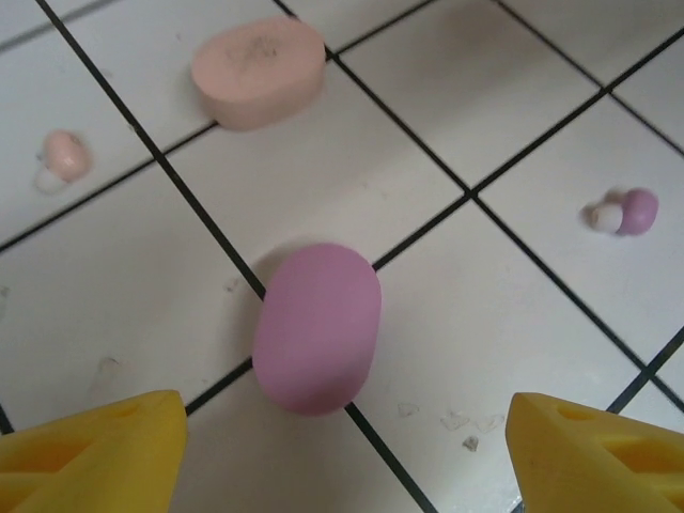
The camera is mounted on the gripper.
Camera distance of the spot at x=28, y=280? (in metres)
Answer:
0.167 m
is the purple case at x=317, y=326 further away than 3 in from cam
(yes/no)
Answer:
yes
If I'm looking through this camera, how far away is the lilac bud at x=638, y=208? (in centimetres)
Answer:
17.5 cm
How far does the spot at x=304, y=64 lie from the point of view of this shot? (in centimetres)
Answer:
18.0 cm
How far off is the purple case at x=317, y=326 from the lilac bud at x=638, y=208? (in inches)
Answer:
5.6 in
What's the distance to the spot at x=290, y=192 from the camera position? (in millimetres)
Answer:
186 mm
